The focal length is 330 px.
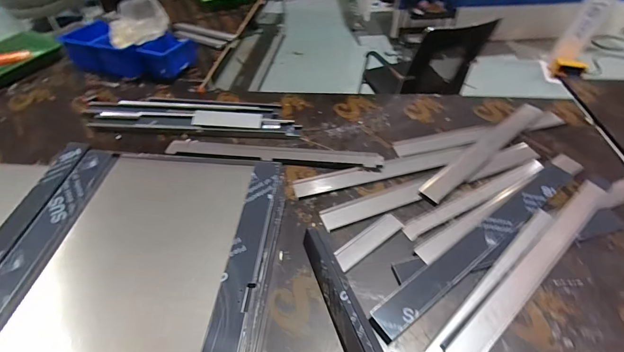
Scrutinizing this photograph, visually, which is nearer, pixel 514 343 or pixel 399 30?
pixel 514 343

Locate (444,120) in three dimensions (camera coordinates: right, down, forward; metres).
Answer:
(0.504, -0.211, 1.233)

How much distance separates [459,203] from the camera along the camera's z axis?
973 mm

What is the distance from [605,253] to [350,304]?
714 millimetres

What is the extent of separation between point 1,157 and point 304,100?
1.060m

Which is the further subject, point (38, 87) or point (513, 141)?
point (38, 87)

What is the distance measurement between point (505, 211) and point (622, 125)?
0.704m

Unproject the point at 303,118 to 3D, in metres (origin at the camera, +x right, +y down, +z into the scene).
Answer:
(-0.031, -0.217, 1.224)

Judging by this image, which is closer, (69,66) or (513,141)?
(513,141)

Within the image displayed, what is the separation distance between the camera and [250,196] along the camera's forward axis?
0.818 metres

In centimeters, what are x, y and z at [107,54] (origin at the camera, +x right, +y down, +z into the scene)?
(-83.1, -49.1, 132.0)

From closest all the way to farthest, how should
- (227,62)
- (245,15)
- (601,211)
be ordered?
(601,211)
(245,15)
(227,62)

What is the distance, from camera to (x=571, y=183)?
1.005 meters

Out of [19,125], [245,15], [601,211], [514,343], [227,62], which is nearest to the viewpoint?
[514,343]

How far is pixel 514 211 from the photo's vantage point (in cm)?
92.3

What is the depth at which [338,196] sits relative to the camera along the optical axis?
3.350 ft

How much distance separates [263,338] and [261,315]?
49 millimetres

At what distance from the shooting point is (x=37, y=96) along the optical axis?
129.0 cm

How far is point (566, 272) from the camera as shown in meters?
0.830

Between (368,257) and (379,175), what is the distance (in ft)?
0.947

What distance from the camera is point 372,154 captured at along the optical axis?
44.00 inches

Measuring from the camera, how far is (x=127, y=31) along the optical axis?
1326 mm

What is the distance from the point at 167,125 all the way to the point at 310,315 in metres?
0.802
